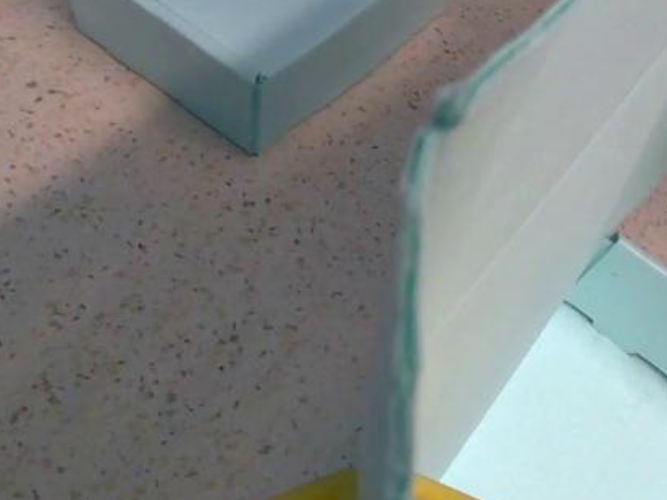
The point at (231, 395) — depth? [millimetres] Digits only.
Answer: 210
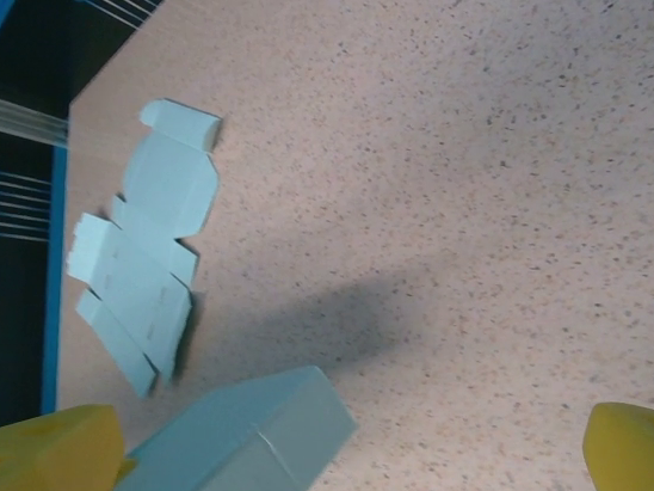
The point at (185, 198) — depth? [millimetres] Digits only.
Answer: 528
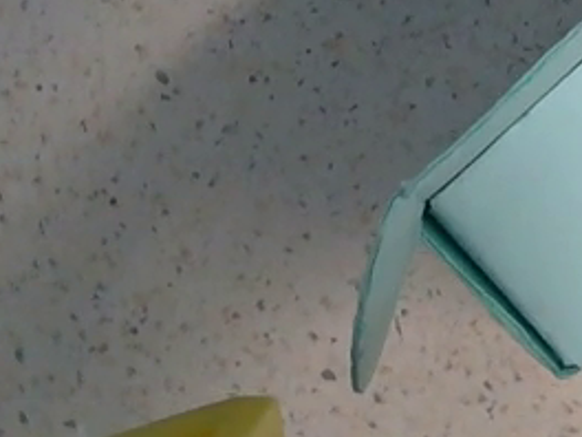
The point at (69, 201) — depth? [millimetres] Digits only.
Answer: 283
